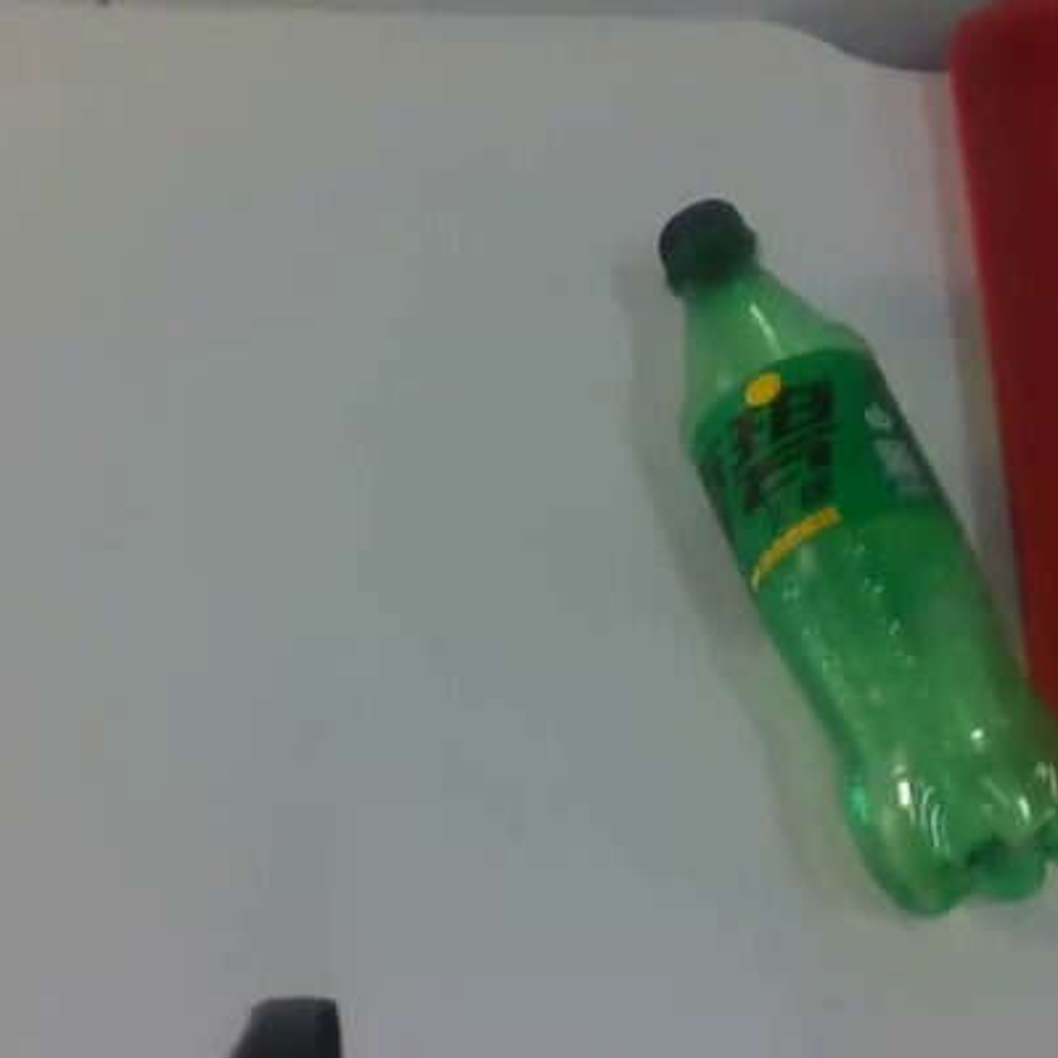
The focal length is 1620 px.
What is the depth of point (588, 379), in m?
0.544
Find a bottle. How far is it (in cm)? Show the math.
Location: (969, 794)
Edges: (756, 605), (948, 504)
Apparent size = √((948 − 756)² + (605 − 504)²) = 217 px
Real size ≈ 5.8 cm
Distance = focal length × real size / apparent size = 1620 × 5.8 / 217 = 43.3 cm
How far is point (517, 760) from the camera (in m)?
0.465
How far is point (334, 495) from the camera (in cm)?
51.4
